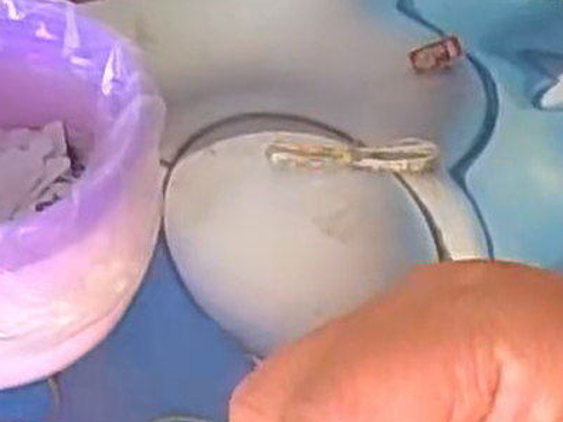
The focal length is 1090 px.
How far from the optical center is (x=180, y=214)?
0.400 meters

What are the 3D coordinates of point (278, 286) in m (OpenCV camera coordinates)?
(-0.001, 0.026, 0.379)

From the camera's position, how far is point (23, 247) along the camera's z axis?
0.911 ft

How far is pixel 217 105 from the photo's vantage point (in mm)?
436

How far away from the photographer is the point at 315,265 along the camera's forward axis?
0.385m

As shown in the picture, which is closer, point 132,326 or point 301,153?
point 132,326

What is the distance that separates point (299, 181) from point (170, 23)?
10.8cm

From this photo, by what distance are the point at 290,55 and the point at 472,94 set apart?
3.03 inches

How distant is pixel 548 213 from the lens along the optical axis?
0.403 meters

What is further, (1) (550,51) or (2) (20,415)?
(1) (550,51)

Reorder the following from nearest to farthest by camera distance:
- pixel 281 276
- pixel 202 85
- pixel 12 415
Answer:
pixel 12 415 → pixel 281 276 → pixel 202 85

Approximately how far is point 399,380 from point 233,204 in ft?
0.685

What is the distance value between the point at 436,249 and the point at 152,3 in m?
0.174

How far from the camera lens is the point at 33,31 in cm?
34.7

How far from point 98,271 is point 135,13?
20.5cm

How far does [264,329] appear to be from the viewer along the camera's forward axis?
367mm

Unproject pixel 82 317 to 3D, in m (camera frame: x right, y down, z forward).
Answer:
(-0.055, 0.030, 0.301)

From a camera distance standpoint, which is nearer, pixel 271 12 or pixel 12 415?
pixel 12 415

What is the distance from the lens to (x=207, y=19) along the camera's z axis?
47.3 centimetres

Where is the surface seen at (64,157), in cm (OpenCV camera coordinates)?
(-7.3, -1.8, 36.2)

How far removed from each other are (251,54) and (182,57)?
30 mm

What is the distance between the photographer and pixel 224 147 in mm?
421

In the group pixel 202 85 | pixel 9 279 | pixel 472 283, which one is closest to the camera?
pixel 472 283
